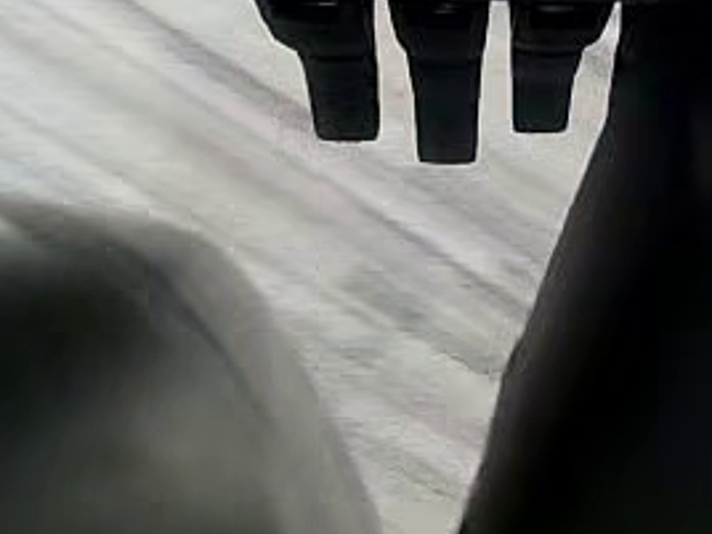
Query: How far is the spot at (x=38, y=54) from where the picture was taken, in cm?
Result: 61.8 cm
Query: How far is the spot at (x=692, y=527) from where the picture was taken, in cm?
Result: 6.8 cm
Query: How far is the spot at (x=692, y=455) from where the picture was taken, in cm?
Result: 6.4 cm
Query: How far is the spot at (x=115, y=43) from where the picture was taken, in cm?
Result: 62.8 cm
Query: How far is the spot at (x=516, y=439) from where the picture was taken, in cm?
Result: 8.3 cm
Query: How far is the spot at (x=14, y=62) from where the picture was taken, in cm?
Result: 61.5 cm
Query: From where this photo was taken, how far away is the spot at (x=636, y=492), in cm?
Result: 7.0 cm
